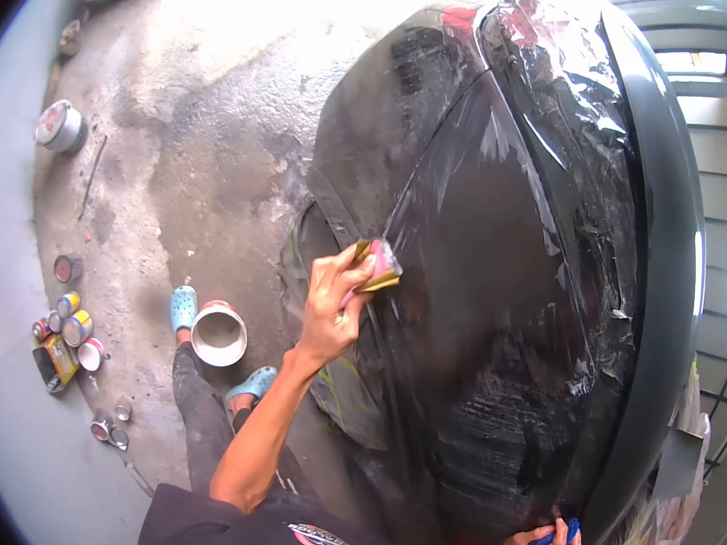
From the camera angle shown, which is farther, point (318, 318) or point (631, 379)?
point (318, 318)

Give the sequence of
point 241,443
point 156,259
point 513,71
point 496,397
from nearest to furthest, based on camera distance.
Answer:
point 513,71 < point 496,397 < point 241,443 < point 156,259

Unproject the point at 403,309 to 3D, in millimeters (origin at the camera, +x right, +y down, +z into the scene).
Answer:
(49, 45, 361)

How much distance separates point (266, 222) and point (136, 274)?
55.5cm

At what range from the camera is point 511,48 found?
213mm

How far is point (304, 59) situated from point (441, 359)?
4.099 ft

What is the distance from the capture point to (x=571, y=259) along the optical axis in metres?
0.212

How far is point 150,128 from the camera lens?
0.768 m

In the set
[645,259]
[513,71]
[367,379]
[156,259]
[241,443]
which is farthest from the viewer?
[156,259]

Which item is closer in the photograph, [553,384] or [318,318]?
[553,384]

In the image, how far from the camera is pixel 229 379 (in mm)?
1043

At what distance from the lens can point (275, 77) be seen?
97.3 cm

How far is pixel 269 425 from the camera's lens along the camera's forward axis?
0.329 meters

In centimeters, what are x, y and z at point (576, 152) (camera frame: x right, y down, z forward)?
(18.0, -10.5, 19.2)

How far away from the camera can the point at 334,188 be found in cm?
48.7

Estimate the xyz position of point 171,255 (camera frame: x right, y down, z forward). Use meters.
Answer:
(-0.696, -0.059, 0.911)

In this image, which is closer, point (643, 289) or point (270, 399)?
point (643, 289)

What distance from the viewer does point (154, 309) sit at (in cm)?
90.9

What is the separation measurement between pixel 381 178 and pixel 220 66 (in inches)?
39.60

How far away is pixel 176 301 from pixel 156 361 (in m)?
0.293

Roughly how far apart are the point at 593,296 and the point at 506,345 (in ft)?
0.322

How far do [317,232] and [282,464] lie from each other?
2.114 ft

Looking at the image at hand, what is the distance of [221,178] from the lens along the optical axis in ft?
3.175
